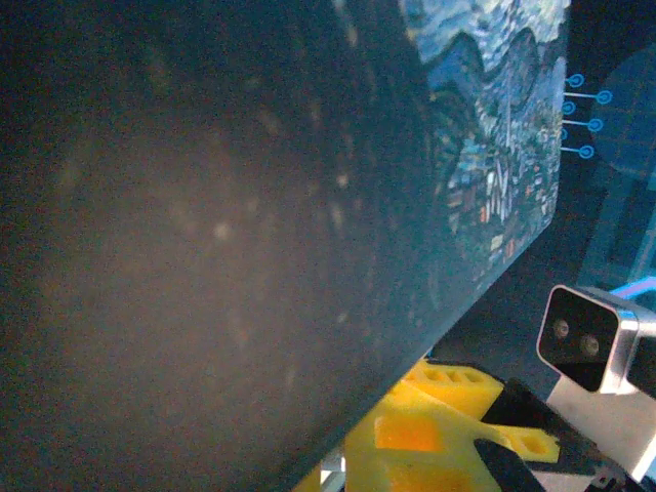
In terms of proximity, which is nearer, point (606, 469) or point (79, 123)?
point (79, 123)

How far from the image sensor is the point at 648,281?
21.35 inches

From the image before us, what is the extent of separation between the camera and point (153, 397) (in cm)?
3.4

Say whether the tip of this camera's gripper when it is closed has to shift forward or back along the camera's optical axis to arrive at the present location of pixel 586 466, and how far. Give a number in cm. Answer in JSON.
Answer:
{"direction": "forward", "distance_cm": 5.6}

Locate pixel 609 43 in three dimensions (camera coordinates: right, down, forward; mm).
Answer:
(377, -271, 529)

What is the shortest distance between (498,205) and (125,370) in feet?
0.23

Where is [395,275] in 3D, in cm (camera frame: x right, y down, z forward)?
(0.9, 0.4, 5.6)

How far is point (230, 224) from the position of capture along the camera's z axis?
0.126ft

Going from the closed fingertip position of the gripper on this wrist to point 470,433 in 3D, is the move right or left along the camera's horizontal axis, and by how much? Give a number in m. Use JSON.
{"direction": "right", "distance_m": 0.022}

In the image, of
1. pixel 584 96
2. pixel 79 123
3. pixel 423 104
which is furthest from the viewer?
pixel 584 96

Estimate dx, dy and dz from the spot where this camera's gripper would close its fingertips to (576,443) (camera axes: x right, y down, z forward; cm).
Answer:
(10.1, 4.7, 7.0)

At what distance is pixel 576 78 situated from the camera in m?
0.55

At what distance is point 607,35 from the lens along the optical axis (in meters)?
0.53

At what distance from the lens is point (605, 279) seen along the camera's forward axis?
567 millimetres

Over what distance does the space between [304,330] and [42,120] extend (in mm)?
31

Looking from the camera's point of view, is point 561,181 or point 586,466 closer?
point 586,466

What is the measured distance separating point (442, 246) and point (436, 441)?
3.1 centimetres

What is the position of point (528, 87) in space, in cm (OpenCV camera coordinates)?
(4.1, -3.2, 8.0)

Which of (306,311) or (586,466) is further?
(586,466)

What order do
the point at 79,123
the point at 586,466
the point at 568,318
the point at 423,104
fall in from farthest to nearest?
the point at 568,318 > the point at 586,466 > the point at 423,104 > the point at 79,123

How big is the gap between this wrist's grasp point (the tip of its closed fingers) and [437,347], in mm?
658

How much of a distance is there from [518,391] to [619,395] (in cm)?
4.2

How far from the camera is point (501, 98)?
0.07 metres

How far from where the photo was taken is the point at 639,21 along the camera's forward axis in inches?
20.16

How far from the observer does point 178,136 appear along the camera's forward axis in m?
0.03

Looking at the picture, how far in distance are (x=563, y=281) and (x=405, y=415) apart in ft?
2.05

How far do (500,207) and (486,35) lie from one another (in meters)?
0.03
